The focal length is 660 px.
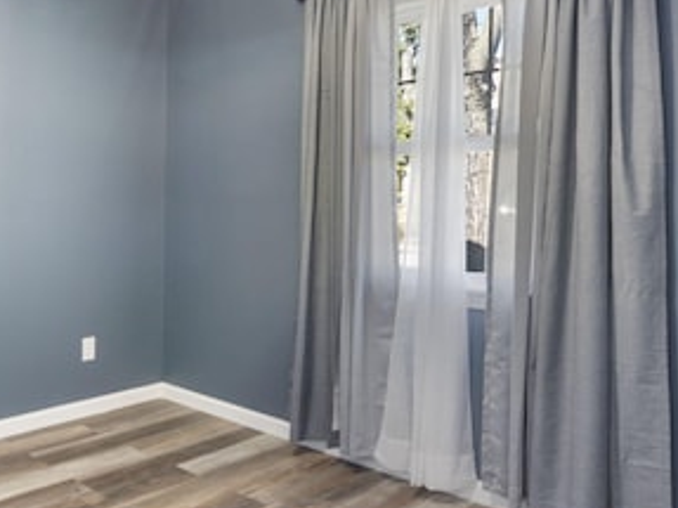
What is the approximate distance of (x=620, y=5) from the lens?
94.0 inches

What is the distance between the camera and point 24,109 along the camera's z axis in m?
3.03

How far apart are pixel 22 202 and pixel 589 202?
246 cm

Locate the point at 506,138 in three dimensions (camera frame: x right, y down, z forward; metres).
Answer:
(0.59, -0.44, 2.64)

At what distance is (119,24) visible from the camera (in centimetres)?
346

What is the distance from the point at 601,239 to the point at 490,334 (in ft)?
1.72

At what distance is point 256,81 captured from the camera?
339cm

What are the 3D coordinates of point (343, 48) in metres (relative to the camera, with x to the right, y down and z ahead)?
(0.00, -0.93, 3.00)

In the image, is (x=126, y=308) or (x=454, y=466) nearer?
(x=454, y=466)

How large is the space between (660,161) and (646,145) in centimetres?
7

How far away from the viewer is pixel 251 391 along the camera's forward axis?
3488mm

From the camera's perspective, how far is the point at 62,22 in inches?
125

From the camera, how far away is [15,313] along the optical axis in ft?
10.1

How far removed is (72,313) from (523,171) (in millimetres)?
2273

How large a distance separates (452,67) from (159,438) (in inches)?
84.8

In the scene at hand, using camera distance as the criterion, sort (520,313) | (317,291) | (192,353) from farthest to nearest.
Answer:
(192,353) > (317,291) > (520,313)

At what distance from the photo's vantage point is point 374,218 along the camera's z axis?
2.99 m

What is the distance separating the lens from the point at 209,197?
3619 mm

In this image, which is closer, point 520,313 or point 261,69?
point 520,313

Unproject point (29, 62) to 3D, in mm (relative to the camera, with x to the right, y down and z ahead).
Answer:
(-1543, -958, 3029)

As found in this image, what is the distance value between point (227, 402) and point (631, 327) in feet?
6.56

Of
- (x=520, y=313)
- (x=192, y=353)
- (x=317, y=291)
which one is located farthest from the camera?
(x=192, y=353)
